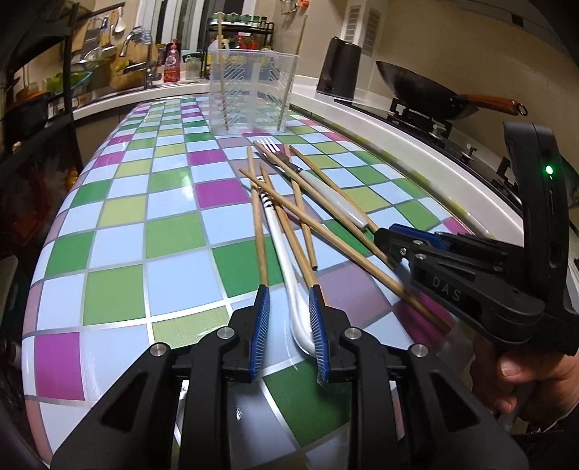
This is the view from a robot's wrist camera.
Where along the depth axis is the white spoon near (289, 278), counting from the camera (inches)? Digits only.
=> 5.6
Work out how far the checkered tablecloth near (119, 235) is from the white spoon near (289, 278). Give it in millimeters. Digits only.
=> 143
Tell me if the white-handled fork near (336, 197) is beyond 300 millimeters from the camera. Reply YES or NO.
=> NO
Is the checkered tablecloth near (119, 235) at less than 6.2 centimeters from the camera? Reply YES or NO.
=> NO
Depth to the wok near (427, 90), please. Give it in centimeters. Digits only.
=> 39.2
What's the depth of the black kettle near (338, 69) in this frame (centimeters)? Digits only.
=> 63.8
